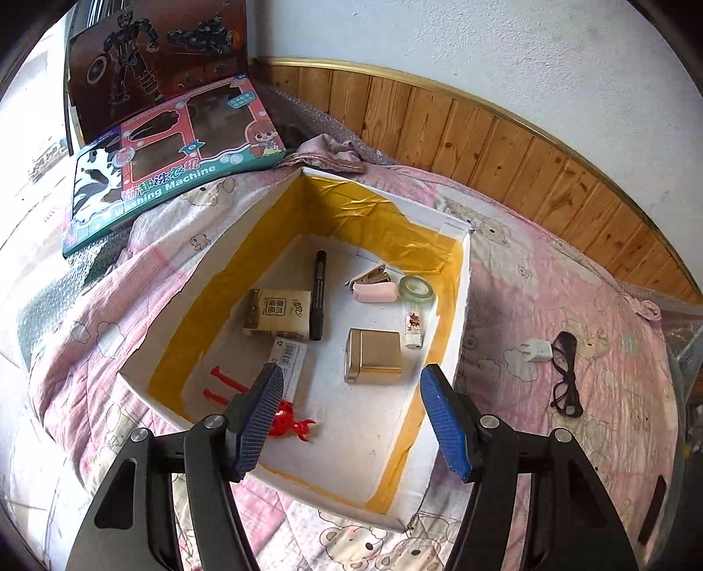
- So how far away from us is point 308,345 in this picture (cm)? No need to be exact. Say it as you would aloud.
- thirty-one centimetres
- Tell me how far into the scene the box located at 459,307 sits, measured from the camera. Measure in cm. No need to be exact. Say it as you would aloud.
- twenty-three centimetres
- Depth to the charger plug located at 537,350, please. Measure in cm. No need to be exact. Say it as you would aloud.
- thirty-two centimetres
